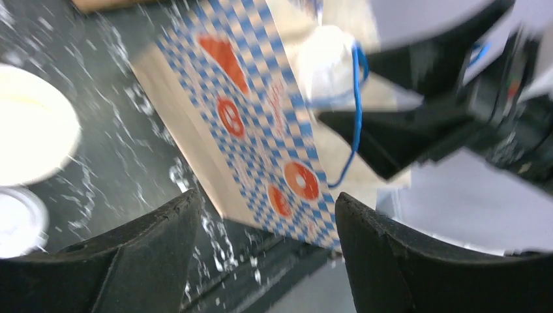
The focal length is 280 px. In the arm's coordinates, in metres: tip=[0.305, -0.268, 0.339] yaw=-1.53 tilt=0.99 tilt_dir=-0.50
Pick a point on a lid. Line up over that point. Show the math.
Lid: at (23, 213)
Going straight down, the gripper lands at: (130, 157)
Offset right in the picture ~ -0.118 m
Offset up in the picture ~ -0.057 m
Picture right, in the arm's axes = (cos(yaw), sin(yaw)) = (cos(-1.53), sin(-1.53)) = (0.041, -0.999)
Picture up, in the arm's axes = (-sin(yaw), cos(yaw)) = (0.999, 0.041)
Move = offset right * picture right + offset up * picture up = -0.118 * (0.041, -0.999) + (-0.057) * (0.999, 0.041) = (-0.062, 0.116) m
Goal = tip + move = (0.305, -0.268) + (-0.062, 0.116) = (0.243, -0.152) m
Distance to move = sqrt((-0.062)**2 + 0.116**2) = 0.132 m
Already lined up (within 0.02 m)? 0.132 >= 0.02, so no
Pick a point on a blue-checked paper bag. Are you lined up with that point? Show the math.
Blue-checked paper bag: at (214, 73)
Going straight down, the gripper lands at: (130, 157)
Offset right in the picture ~ 0.043 m
Offset up in the picture ~ 0.092 m
Picture right, in the arm's axes = (cos(yaw), sin(yaw)) = (cos(-1.53), sin(-1.53)) = (0.041, -0.999)
Picture up, in the arm's axes = (-sin(yaw), cos(yaw)) = (0.999, 0.041)
Move = offset right * picture right + offset up * picture up = 0.043 * (0.041, -0.999) + 0.092 * (0.999, 0.041) = (0.094, -0.039) m
Goal = tip + move = (0.305, -0.268) + (0.094, -0.039) = (0.399, -0.307) m
Distance to move = sqrt(0.094**2 + (-0.039)**2) = 0.102 m
Lined up (within 0.02 m)? 0.102 >= 0.02, so no
